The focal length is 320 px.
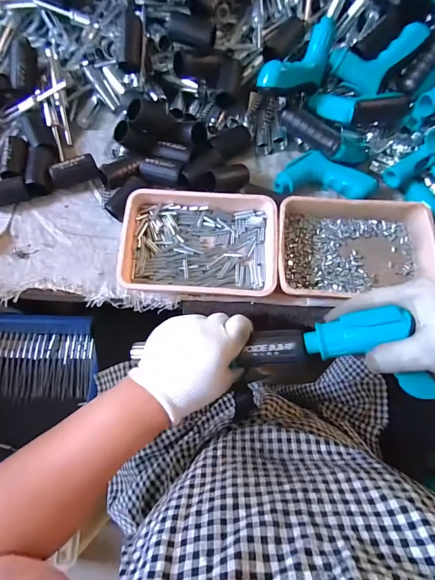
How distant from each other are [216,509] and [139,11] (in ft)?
2.043

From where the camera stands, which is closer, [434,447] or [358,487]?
[358,487]

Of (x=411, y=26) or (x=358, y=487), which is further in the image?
(x=411, y=26)

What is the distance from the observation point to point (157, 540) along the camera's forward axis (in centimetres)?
21.8

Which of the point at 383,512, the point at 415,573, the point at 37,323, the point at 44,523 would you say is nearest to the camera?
the point at 415,573

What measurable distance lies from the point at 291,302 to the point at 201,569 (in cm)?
29.3

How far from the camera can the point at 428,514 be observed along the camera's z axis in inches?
8.45

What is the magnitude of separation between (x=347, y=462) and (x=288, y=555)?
0.113 metres

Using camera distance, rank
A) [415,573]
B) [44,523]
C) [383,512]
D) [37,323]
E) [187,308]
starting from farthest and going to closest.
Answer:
1. [37,323]
2. [187,308]
3. [44,523]
4. [383,512]
5. [415,573]

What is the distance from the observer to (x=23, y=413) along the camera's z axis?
691 mm

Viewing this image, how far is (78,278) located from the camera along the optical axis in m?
0.433

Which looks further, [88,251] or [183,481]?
[88,251]

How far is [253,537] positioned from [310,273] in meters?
0.310

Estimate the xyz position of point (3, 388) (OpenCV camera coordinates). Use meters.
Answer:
(-0.459, 0.212, 0.683)

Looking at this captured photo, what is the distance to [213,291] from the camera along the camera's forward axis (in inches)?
15.94

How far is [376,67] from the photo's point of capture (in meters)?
0.446

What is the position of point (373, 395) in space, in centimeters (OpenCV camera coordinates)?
(24.8, 16.7, 50.6)

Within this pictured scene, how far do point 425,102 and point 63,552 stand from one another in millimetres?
978

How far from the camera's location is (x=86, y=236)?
45.4 centimetres

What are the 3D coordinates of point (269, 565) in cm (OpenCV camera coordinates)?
(3.2, 16.8, 19.5)

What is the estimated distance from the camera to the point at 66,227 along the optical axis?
1.494 feet

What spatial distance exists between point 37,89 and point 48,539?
1.848 feet

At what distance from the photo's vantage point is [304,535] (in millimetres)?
211
